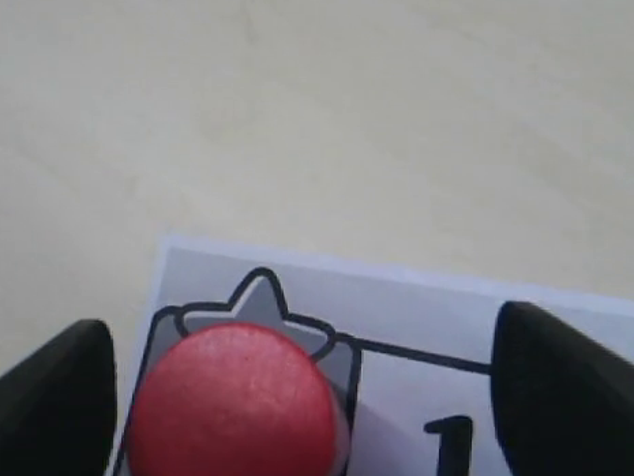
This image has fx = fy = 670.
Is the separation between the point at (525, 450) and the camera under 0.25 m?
yes

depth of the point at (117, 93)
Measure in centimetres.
19.2 cm

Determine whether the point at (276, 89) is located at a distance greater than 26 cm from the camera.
no

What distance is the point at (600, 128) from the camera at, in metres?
0.179 m

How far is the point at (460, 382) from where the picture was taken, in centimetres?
16.3 cm

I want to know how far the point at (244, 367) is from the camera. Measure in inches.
4.3 in

